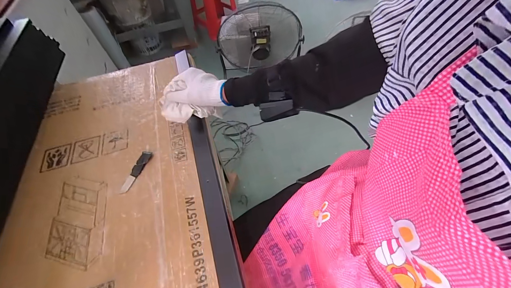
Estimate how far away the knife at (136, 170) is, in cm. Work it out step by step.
Edge pixels: (149, 151), (119, 193)
Actual span across the view: about 10.9 cm
Span in the image = sqrt((149 - 119)^2 + (193 - 151)^2) = 52 px
Focal length: about 230 px
Depth = focal length * actual span / span in the image = 230 * 10.9 / 52 = 48.2 cm
